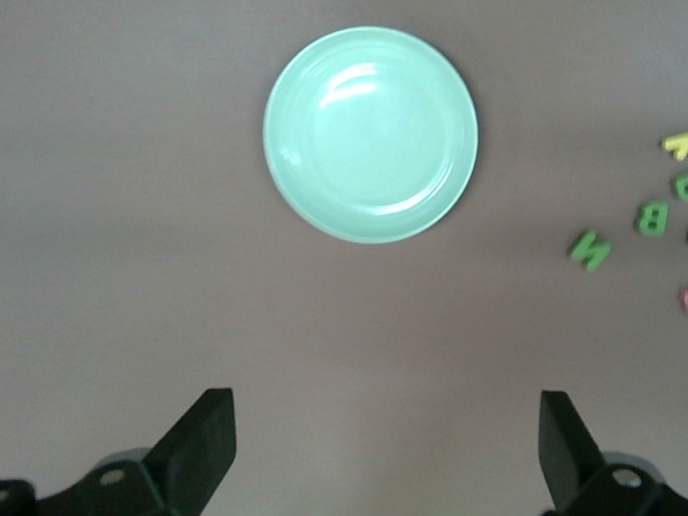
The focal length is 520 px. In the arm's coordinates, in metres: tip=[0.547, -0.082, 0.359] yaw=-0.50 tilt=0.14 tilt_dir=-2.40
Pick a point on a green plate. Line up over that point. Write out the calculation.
Green plate: pixel (372, 124)
Where the gripper would land: (425, 208)
Gap right in the picture ≈ -0.051 m
Gap up in the picture ≈ 0.079 m
Picture right, in the arm's axes = (cos(yaw), sin(yaw)) = (cos(-0.50), sin(-0.50)) = (0.878, -0.479)
Picture up, in the arm's axes = (-sin(yaw), cos(yaw)) = (0.479, 0.878)
Move = gap right * picture right + gap up * picture up = -0.051 * (0.878, -0.479) + 0.079 * (0.479, 0.878) = (-0.007, 0.094) m
New position = tip + move = (0.547, -0.082) + (-0.007, 0.094) = (0.540, 0.012) m
Distance to move = sqrt((-0.007)^2 + 0.094^2) = 0.094 m
Lined up before the move (within 0.02 m)? 0.094 >= 0.02, so no
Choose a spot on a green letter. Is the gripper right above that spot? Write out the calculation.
Green letter: pixel (651, 223)
Where the gripper would land: (425, 208)
Gap right in the picture ≈ 0.225 m
Gap up in the picture ≈ -0.021 m
Picture right, in the arm's axes = (cos(yaw), sin(yaw)) = (cos(-0.50), sin(-0.50)) = (0.878, -0.479)
Picture up, in the arm's axes = (-sin(yaw), cos(yaw)) = (0.479, 0.878)
Move = gap right * picture right + gap up * picture up = 0.225 * (0.878, -0.479) + (-0.021) * (0.479, 0.878) = (0.187, -0.126) m
New position = tip + move = (0.547, -0.082) + (0.187, -0.126) = (0.734, -0.208) m
Distance to move = sqrt(0.187^2 + (-0.126)^2) = 0.225 m
Lined up (within 0.02 m)? 0.225 >= 0.02, so no
